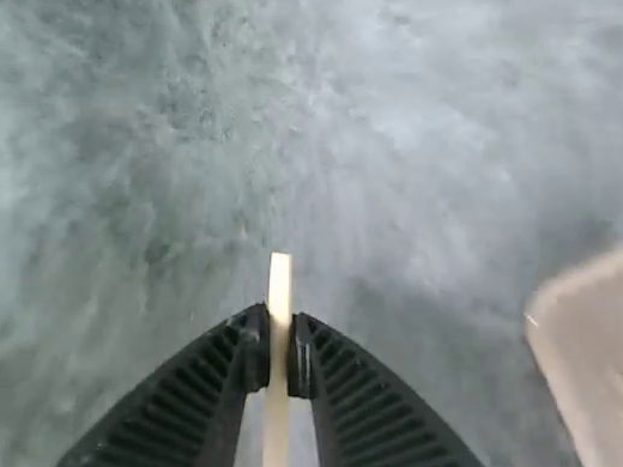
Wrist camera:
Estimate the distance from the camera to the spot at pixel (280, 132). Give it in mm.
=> 165
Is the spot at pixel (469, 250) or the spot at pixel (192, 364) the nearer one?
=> spot at pixel (192, 364)
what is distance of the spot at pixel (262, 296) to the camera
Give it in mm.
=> 172
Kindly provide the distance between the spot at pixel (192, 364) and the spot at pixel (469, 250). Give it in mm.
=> 103
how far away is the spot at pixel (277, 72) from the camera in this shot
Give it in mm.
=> 162
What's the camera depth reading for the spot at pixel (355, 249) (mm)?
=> 172
